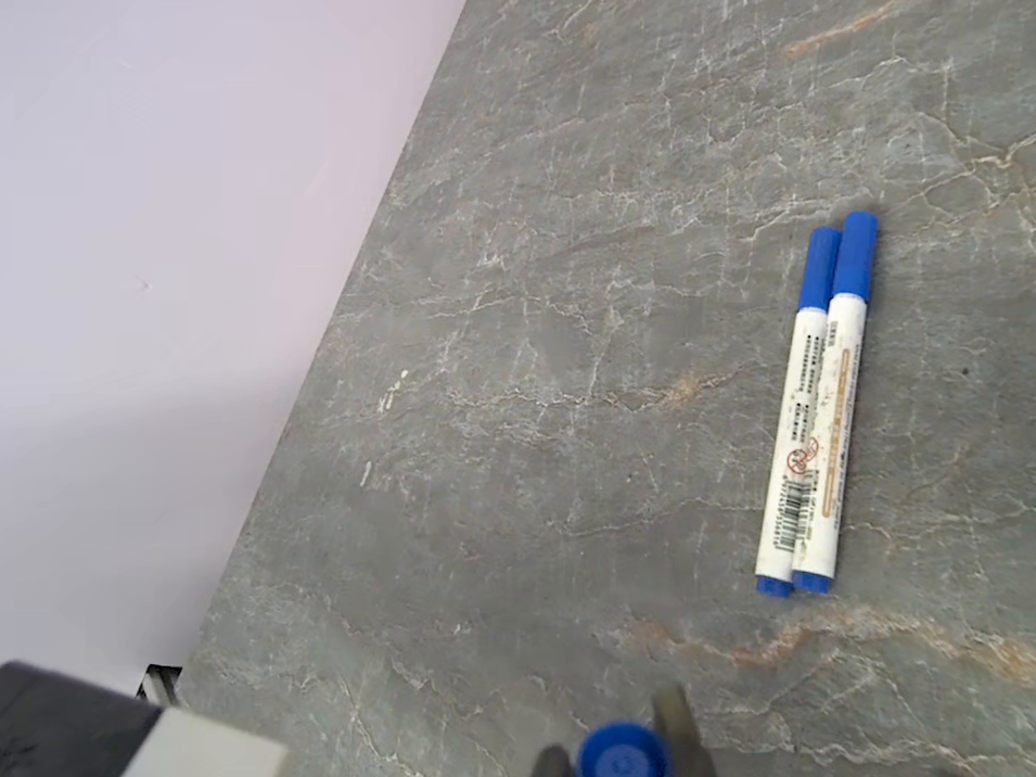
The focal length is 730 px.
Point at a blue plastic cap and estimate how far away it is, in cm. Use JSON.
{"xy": [817, 283], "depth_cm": 28.9}
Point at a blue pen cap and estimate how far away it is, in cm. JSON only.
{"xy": [622, 763], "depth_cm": 8.2}
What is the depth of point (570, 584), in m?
0.34
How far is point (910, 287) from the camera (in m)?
0.27
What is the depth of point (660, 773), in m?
0.08
